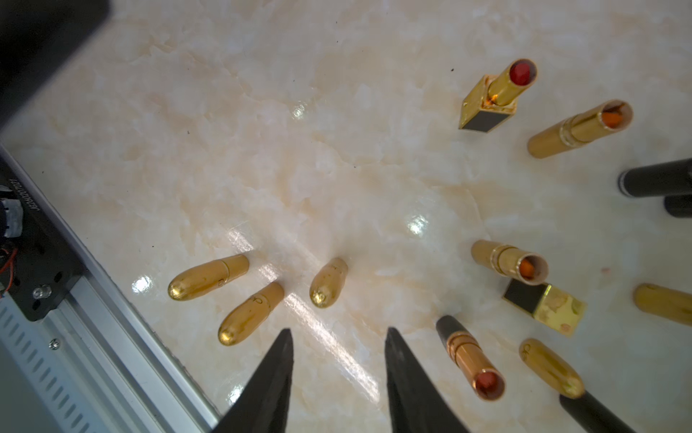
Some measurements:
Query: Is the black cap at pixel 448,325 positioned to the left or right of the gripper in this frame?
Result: Right, judging by the image.
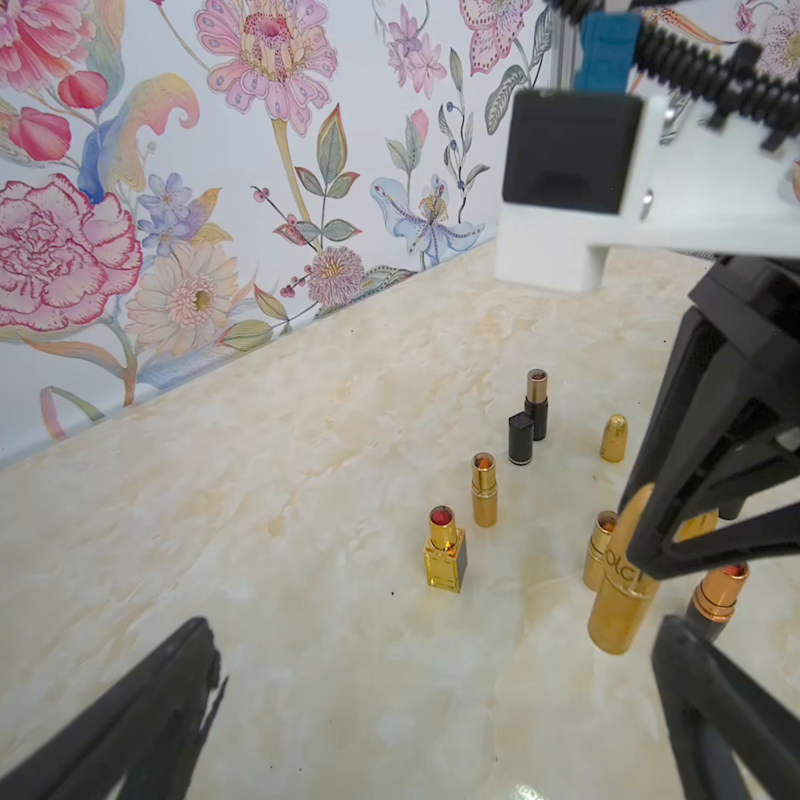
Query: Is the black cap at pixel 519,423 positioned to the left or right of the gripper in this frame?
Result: Right, judging by the image.
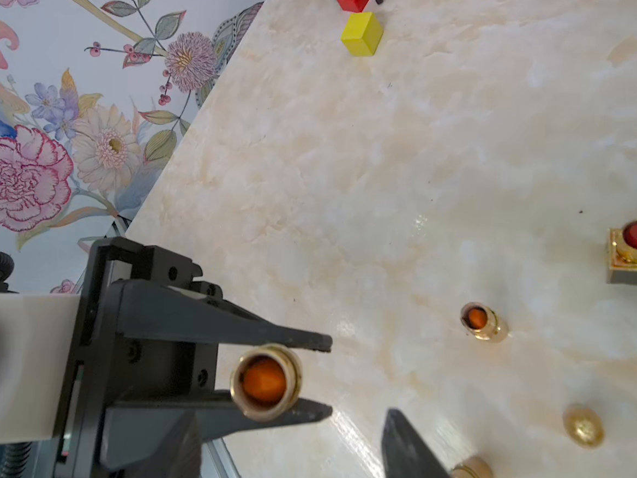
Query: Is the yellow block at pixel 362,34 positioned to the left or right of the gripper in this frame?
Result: Right, judging by the image.
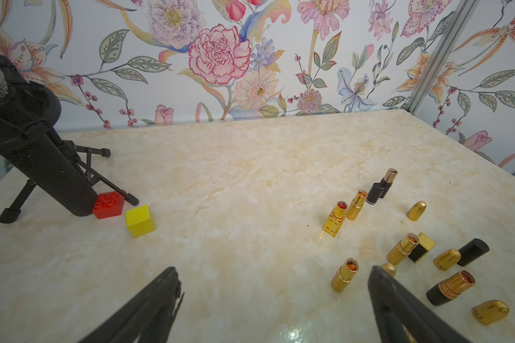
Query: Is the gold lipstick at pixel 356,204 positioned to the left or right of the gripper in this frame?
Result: Right, judging by the image.
